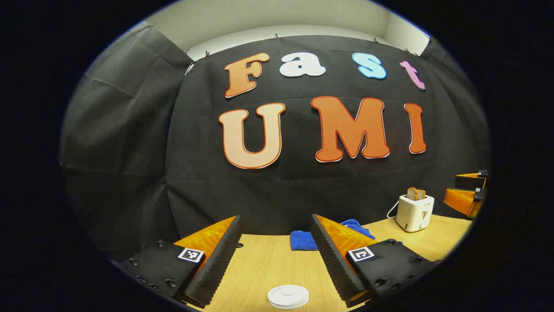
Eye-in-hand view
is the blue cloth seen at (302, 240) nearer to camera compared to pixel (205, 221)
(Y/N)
Y.
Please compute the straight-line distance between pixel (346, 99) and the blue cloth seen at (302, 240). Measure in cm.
72.0
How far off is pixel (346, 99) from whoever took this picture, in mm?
557
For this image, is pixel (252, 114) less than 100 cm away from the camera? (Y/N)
Y.
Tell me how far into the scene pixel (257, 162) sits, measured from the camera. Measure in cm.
62.0
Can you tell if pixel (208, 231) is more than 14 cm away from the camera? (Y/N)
N.
